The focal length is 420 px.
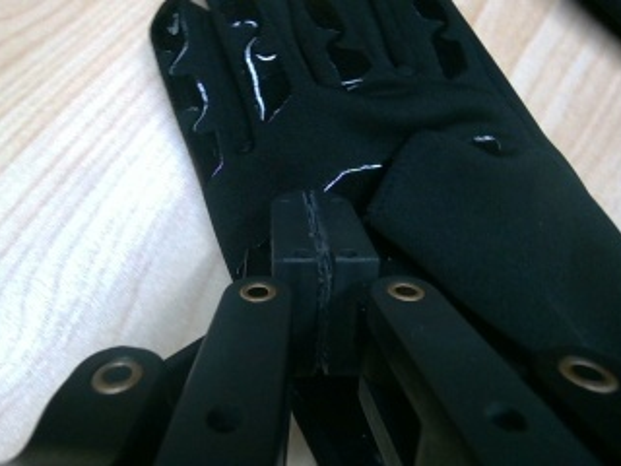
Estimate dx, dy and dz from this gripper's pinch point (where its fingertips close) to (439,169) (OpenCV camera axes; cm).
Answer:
(3.3, -1.9, 0.2)

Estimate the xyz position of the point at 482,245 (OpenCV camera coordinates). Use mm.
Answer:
(42, 3, 107)

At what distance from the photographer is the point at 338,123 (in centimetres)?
11.6

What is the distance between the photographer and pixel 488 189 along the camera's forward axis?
0.115m

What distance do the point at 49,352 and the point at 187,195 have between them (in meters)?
0.054

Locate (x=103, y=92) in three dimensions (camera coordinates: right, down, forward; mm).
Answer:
(-63, -43, 124)

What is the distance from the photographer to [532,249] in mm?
110

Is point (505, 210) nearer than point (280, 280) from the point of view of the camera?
No

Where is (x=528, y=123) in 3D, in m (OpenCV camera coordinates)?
(0.063, -0.032, 0.126)

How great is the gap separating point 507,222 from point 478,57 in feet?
0.174

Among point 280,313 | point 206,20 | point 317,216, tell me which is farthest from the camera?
point 206,20

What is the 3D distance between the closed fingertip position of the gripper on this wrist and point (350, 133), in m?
0.031

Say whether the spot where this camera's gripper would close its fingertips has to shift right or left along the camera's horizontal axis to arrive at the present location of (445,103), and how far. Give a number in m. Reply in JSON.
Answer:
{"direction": "right", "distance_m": 0.037}

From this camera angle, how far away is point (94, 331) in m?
0.104

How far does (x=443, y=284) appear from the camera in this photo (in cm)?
10.2

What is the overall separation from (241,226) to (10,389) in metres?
0.070

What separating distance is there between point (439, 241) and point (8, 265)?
0.112 meters

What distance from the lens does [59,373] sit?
0.100 metres

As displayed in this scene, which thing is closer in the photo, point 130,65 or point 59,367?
point 59,367

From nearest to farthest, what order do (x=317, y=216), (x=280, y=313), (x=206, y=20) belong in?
(x=280, y=313) < (x=317, y=216) < (x=206, y=20)

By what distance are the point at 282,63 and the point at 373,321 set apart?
8.1 cm

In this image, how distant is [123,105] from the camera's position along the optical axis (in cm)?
12.4

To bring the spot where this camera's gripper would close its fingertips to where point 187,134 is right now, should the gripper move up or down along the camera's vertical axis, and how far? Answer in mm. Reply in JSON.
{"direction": "up", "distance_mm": 29}

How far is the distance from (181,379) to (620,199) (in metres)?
0.138

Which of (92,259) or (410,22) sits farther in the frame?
(410,22)

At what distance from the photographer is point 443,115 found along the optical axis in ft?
0.399

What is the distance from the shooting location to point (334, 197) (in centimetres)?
10.5
